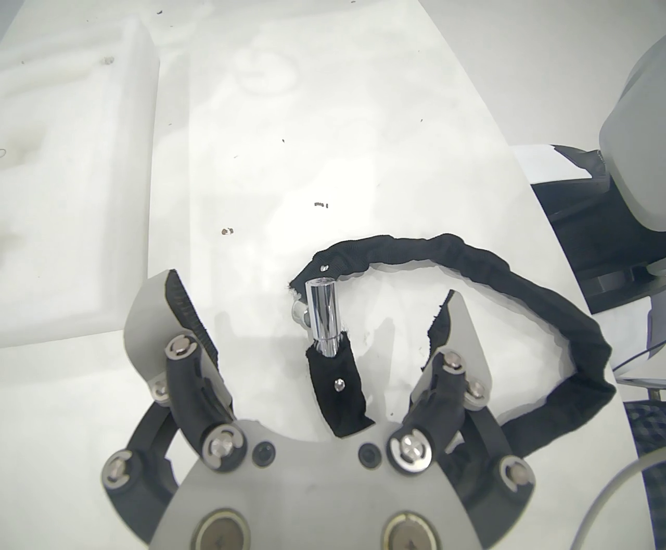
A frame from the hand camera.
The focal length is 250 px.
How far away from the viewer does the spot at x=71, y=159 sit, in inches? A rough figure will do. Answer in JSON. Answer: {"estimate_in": 7}
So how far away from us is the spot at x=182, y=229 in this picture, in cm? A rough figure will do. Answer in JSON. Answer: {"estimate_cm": 20}
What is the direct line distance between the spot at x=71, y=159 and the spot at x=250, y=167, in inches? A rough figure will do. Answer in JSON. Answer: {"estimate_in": 5}
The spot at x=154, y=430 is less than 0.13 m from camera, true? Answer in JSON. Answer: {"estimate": true}
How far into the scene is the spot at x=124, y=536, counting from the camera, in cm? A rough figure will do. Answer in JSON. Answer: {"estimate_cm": 13}
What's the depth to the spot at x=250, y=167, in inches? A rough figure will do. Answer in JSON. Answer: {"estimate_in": 9}
